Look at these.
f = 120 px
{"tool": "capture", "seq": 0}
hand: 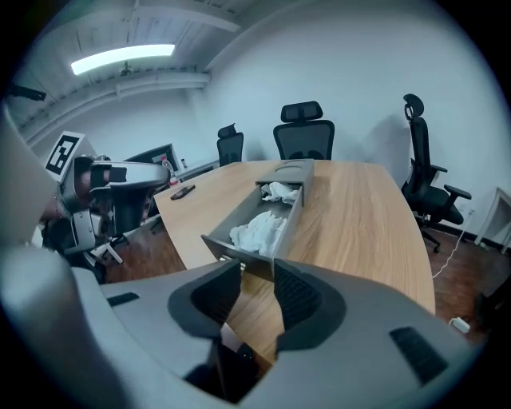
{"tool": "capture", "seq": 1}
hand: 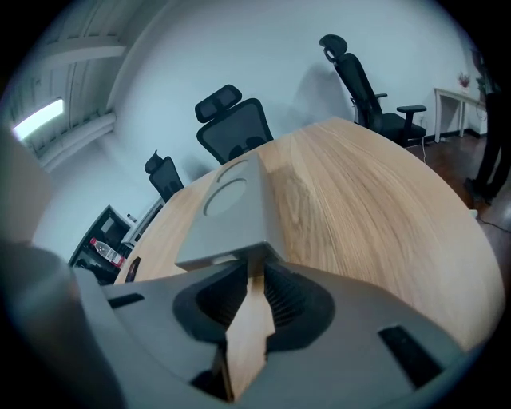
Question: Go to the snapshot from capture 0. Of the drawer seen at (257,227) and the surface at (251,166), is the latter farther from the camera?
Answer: Yes

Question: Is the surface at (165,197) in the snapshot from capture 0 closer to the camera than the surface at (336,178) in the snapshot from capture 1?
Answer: No

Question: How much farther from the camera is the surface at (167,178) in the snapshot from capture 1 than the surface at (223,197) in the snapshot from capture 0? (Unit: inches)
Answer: 31.0

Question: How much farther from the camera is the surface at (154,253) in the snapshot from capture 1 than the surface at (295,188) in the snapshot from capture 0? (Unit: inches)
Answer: 3.2

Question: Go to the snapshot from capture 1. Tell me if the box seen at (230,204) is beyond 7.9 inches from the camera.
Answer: No

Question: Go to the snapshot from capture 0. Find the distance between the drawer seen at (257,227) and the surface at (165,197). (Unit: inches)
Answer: 26.1

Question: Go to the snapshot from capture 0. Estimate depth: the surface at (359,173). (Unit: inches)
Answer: 15.0

